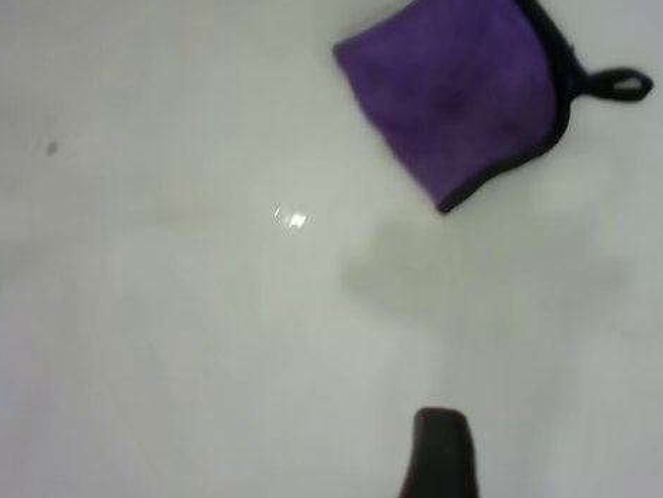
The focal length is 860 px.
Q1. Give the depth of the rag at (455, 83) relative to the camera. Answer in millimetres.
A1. Approx. 493 mm.

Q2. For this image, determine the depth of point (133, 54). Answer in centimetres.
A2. Approx. 50.2 cm.

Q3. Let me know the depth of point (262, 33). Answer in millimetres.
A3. Approx. 500 mm.

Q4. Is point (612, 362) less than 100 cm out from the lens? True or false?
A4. True.

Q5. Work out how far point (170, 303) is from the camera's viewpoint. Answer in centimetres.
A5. Approx. 51.6 cm.

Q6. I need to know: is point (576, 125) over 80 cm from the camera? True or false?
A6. False.

